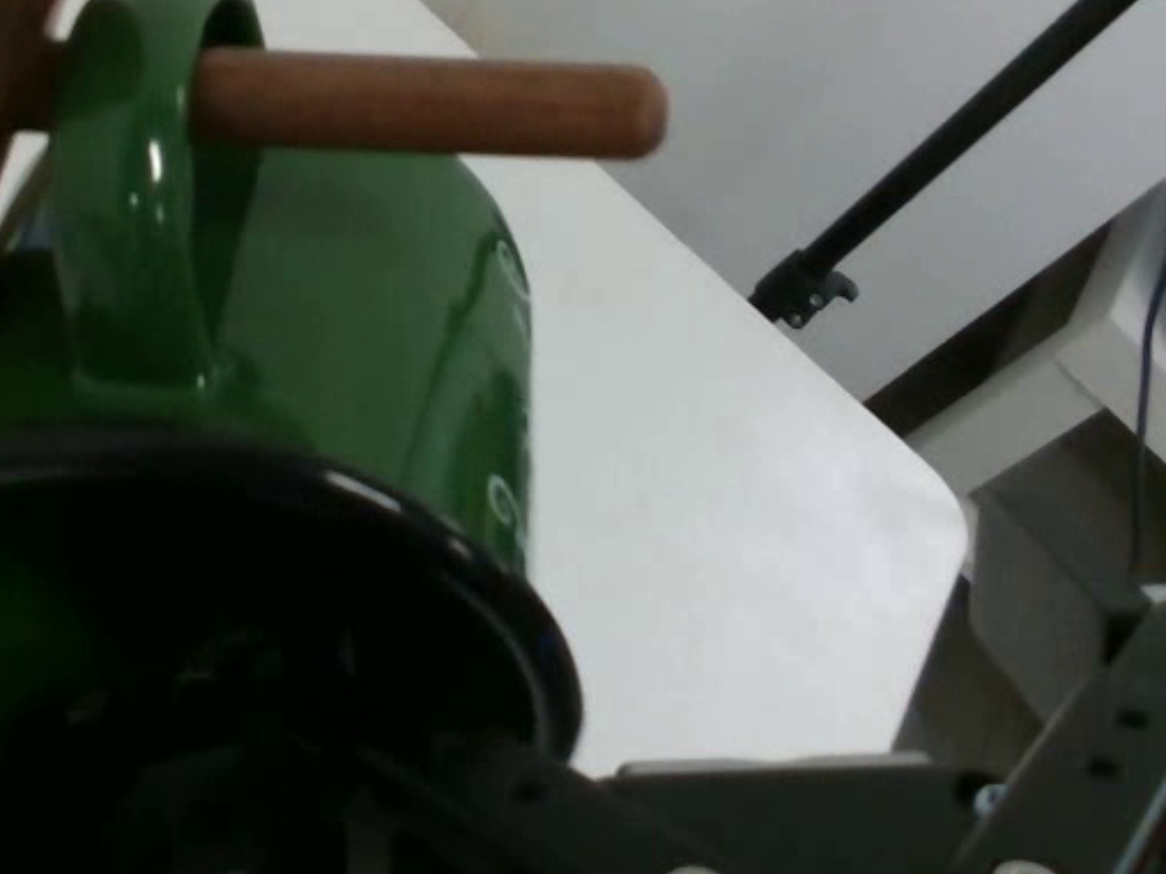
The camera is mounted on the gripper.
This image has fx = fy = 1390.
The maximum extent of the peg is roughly 48 millimetres.
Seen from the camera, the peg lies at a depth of 140 millimetres.
